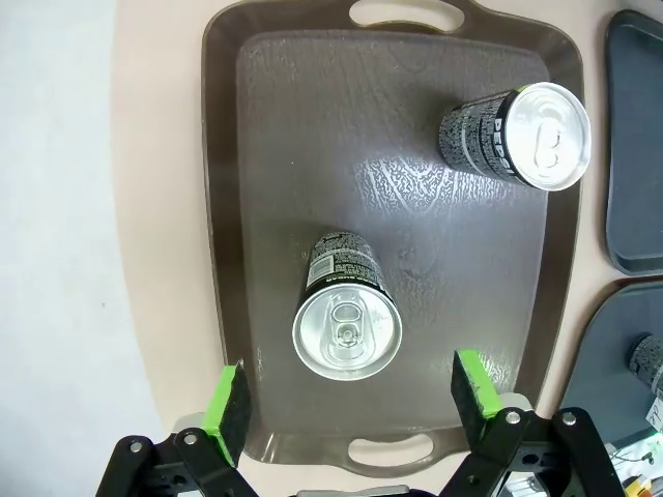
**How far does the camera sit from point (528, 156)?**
0.153 m

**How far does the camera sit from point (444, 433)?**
0.342 m

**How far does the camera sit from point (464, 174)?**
0.271 m

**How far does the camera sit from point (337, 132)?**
0.262 m

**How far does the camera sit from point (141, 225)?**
0.280 m

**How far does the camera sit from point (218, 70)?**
0.234 m

